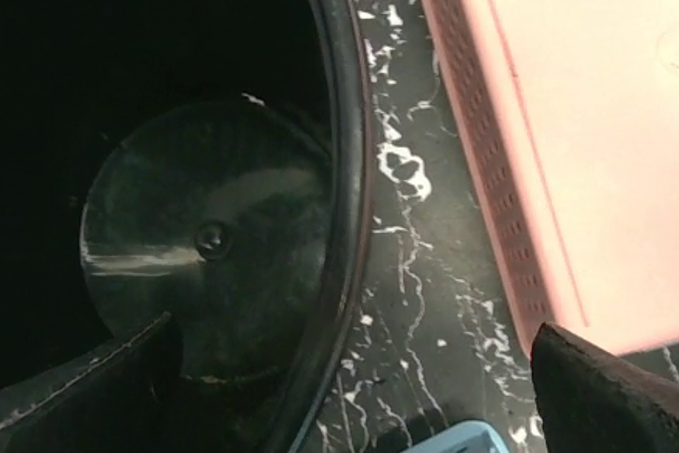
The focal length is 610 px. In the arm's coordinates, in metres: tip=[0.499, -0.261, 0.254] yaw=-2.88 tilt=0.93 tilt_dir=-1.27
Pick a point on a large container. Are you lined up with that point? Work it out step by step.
Large container: pixel (121, 120)
Where the gripper would land, going straight down: (353, 334)
Error right in the picture ~ -0.096 m
Error up in the picture ~ 0.077 m
Picture right, in the arm's axes = (cos(yaw), sin(yaw)) = (cos(-2.88), sin(-2.88)) = (-0.966, -0.259)
Picture up, in the arm's axes = (-sin(yaw), cos(yaw)) = (0.259, -0.966)
Move = error right * picture right + error up * picture up = -0.096 * (-0.966, -0.259) + 0.077 * (0.259, -0.966) = (0.113, -0.050) m
New position = tip + move = (0.499, -0.261) + (0.113, -0.050) = (0.612, -0.311) m
Distance to move = sqrt(0.113**2 + (-0.050)**2) = 0.124 m
Lined up (within 0.02 m)? 0.124 >= 0.02, so no
